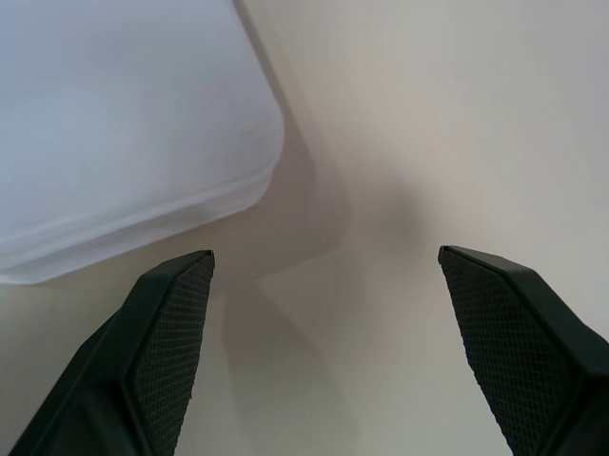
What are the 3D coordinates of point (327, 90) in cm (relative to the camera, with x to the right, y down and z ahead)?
(0.9, -4.9, 13.5)

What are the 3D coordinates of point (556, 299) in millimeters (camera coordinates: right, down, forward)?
(46, 13, 68)

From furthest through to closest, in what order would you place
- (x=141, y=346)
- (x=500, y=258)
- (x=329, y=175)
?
(x=329, y=175) > (x=500, y=258) > (x=141, y=346)

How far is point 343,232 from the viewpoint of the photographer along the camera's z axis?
125mm

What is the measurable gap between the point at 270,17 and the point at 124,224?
0.290ft

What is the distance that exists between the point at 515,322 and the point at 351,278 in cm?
5.8

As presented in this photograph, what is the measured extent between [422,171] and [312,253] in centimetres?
5.2

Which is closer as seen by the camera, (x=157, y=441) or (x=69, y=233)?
(x=157, y=441)

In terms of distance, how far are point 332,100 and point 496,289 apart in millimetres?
88

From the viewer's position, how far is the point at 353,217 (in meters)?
0.128

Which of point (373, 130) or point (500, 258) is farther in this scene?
point (373, 130)

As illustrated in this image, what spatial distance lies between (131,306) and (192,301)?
0.018m

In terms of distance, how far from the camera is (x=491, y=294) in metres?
0.076

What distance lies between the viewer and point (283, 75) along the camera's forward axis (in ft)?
0.426

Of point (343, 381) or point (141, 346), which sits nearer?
point (141, 346)

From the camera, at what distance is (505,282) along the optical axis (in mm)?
71

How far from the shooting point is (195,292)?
3.34 inches

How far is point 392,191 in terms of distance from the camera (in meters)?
0.133

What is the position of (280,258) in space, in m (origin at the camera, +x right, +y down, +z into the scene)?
(-0.007, 0.009, 0.117)

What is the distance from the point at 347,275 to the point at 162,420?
71 mm

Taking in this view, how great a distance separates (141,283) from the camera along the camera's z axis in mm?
72

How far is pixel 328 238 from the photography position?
4.87 inches

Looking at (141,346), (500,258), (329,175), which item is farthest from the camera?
(329,175)
